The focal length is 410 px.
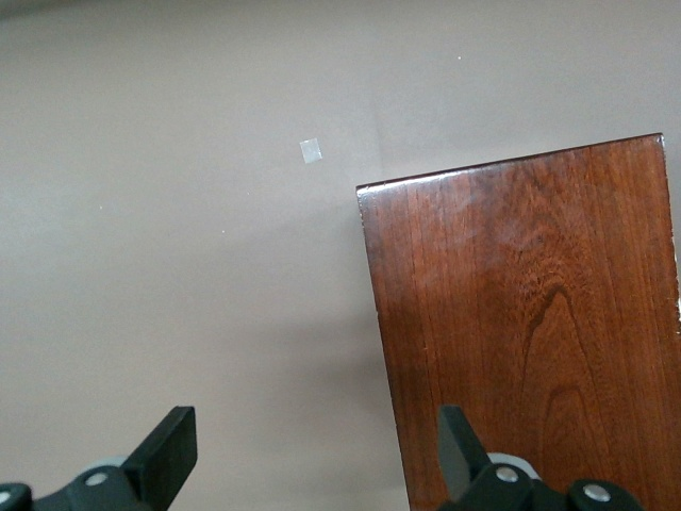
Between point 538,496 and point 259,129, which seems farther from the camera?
point 259,129

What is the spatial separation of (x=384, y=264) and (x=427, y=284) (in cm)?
4.1

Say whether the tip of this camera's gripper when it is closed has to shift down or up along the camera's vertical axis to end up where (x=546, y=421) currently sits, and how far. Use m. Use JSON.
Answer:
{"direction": "down", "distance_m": 0.081}

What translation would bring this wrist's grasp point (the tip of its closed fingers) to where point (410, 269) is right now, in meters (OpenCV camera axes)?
(0.068, -0.054, 0.194)

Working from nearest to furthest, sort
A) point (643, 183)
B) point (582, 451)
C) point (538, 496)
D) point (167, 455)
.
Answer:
point (538, 496), point (167, 455), point (643, 183), point (582, 451)

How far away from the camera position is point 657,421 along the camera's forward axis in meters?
0.358

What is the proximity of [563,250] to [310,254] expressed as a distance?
32.4 centimetres

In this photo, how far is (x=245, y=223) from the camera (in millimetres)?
575

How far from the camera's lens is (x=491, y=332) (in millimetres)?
359

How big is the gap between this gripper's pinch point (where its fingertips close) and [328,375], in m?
0.438

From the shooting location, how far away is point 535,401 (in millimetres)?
363

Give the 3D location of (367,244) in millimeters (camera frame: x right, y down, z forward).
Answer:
(21, -14, 359)

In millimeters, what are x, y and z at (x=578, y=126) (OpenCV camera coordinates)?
(305, -175, 533)

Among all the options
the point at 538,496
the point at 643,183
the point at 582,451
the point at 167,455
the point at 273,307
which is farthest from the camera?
the point at 273,307

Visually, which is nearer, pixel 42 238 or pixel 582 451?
pixel 582 451

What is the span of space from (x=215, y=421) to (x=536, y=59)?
0.669 meters

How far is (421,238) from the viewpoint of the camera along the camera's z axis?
355 millimetres

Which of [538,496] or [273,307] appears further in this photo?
[273,307]

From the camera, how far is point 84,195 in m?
0.586

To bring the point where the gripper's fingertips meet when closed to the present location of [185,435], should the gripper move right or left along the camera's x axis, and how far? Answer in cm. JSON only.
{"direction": "left", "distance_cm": 4.5}

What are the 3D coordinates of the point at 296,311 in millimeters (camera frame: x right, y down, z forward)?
(-67, 72, 583)

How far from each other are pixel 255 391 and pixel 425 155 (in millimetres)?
409

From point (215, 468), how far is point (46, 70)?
0.621 meters

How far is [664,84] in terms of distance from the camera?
1.708ft

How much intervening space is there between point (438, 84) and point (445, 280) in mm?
310

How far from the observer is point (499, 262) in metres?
0.353

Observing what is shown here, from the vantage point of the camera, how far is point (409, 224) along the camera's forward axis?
354mm
